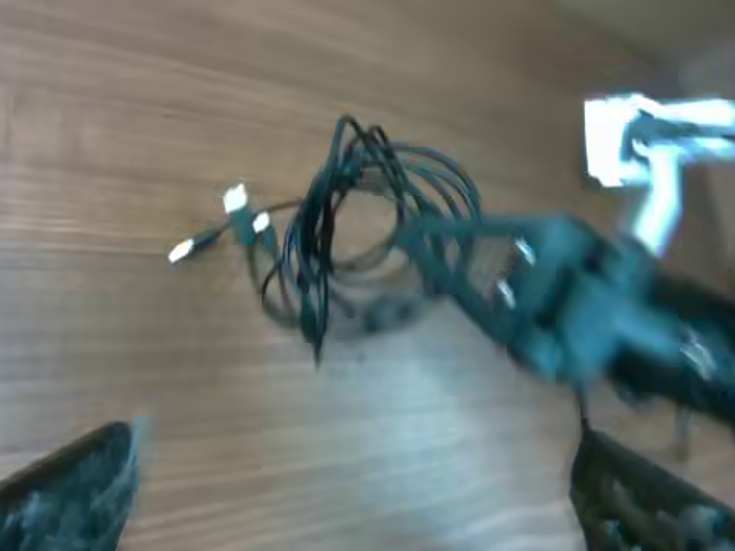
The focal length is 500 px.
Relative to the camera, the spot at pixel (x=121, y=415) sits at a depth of thirty centimetres.
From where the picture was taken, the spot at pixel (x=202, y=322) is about thirty-three centimetres away.
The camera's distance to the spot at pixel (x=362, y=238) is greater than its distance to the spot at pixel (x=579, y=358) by twenty-one centimetres.
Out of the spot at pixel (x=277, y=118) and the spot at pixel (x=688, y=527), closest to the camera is the spot at pixel (x=688, y=527).
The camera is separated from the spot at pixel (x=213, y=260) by thirty-five centimetres.
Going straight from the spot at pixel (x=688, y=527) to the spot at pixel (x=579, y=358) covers fifteen centimetres.
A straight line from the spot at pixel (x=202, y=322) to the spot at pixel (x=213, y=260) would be four centimetres long.
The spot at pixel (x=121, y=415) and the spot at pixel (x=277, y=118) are twenty-five centimetres apart.
